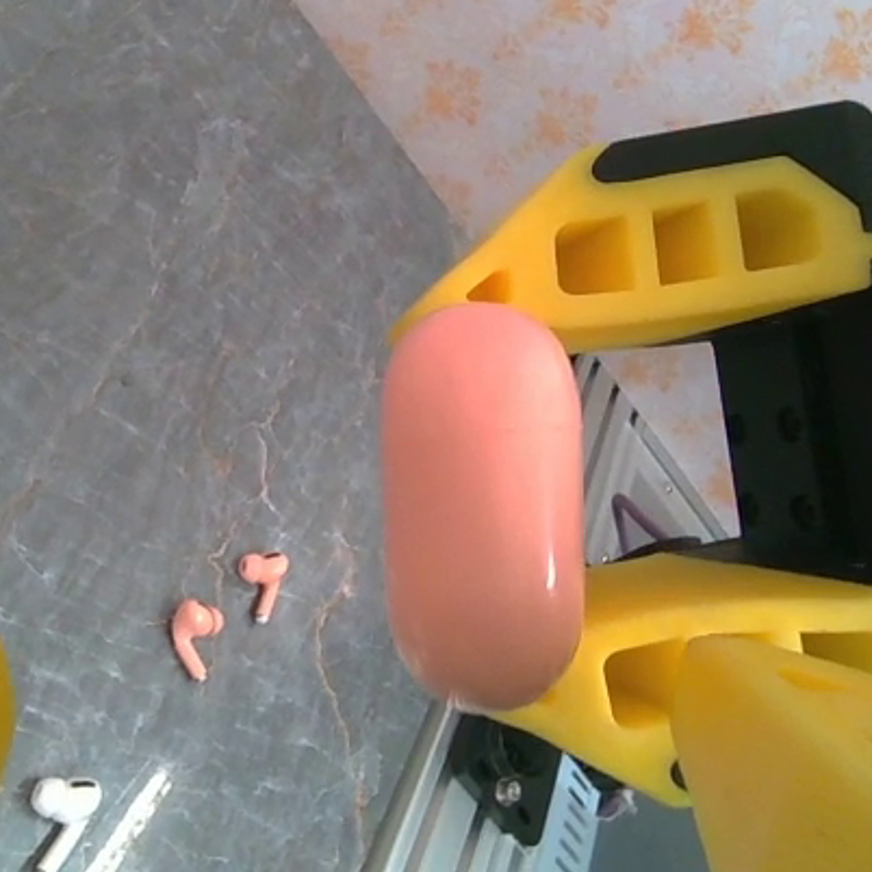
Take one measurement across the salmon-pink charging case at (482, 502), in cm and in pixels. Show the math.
Physical size: about 4.2 cm
Edge pixels: (478, 304), (488, 709)
Apparent size = sqrt((488 - 478)^2 + (709 - 304)^2) = 405 px
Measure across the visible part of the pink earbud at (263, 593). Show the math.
Physical size: about 3.1 cm
Edge pixels: (263, 554), (263, 623)
Apparent size = 623 - 554 = 69 px
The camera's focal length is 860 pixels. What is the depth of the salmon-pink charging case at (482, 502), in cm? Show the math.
Distance = focal length * physical size / apparent size = 860 * 4.2 / 405 = 8.9 cm
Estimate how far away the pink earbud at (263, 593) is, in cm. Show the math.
Distance = focal length * physical size / apparent size = 860 * 3.1 / 69 = 38.6 cm
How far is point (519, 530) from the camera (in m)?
0.082
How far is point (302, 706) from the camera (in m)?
0.385
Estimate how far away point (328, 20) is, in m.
0.693
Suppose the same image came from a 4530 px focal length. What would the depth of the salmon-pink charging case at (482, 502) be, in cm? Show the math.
Distance = focal length * physical size / apparent size = 4530 * 4.2 / 405 = 47.0 cm
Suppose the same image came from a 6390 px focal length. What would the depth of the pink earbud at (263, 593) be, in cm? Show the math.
Distance = focal length * physical size / apparent size = 6390 * 3.1 / 69 = 287.1 cm
